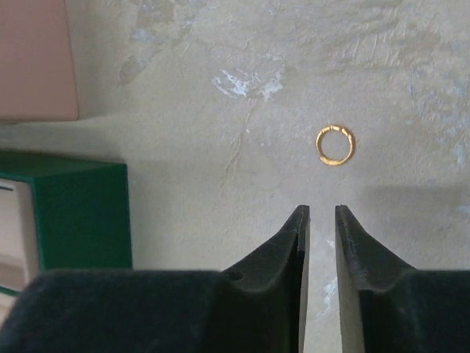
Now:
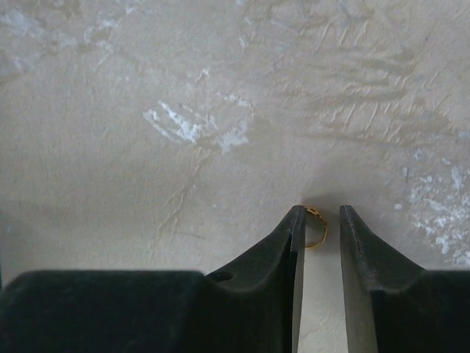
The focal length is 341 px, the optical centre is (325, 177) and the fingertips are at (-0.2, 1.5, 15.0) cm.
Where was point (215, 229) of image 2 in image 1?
[264, 164]
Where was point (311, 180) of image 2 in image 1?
[332, 110]
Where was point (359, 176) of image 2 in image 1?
[371, 100]
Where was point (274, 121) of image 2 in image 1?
[299, 67]
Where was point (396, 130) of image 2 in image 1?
[395, 54]
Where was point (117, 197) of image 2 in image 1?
[197, 148]
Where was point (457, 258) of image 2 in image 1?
out of view
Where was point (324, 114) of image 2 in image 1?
[336, 53]
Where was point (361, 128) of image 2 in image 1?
[366, 59]
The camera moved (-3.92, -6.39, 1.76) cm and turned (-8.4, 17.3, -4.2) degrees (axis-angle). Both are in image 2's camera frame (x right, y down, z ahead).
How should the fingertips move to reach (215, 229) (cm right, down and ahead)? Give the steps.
Match in image 1: (264, 164)
Lens distortion: small
Without the rotation = (264, 164) rotated by (8.4, -17.3, 4.2) degrees = (149, 99)
Shift in y = 99 - 229 = -130 px
Pixels from centre = 99 - 177 = -78 px
Depth = (focal length × move down - pixels from centre × move ahead) / shift = (341 × (-6.39) - (-78) × 1.76) / (-130) = (-2178.99 - (-137.28)) / (-130) = -2041.71 / (-130) = 15.7 cm
Right of the camera = (x - centre x) × depth / focal length = (215 - 325) × 15.7 / 341 = -5.1 cm
Down from the camera = (y - centre y) × depth / focal length = (229 - 177) × 15.7 / 341 = 2.4 cm
From the fingertips = (right, down, depth) - fingertips = (-5.1, 2.4, 15.7) - (-0.2, 1.5, 15.0) = (-4.9, 0.9, 0.7) cm
Is that point where the fingertips would close? maybe
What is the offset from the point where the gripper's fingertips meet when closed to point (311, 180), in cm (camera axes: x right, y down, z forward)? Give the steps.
Match in image 1: (332, 110)
Lens distortion: small
Without the rotation = (332, 110) rotated by (8.4, -17.3, 4.2) degrees = (232, 49)
Shift in y = 49 - 180 = -131 px
Pixels from centre = 49 - 177 = -128 px
Depth = (focal length × move down - pixels from centre × move ahead) / shift = (341 × (-6.39) - (-128) × 1.76) / (-131) = (-2178.99 - (-225.28)) / (-131) = -1953.71 / (-131) = 14.9 cm
Right of the camera = (x - centre x) × depth / focal length = (311 - 325) × 14.9 / 341 = -0.6 cm
Down from the camera = (y - centre y) × depth / focal length = (180 - 177) × 14.9 / 341 = 0.1 cm
From the fingertips = (right, down, depth) - fingertips = (-0.6, 0.1, 14.9) - (-0.2, 1.5, 15.0) = (-0.4, -1.4, -0.1) cm
Is that point where the fingertips would close? maybe
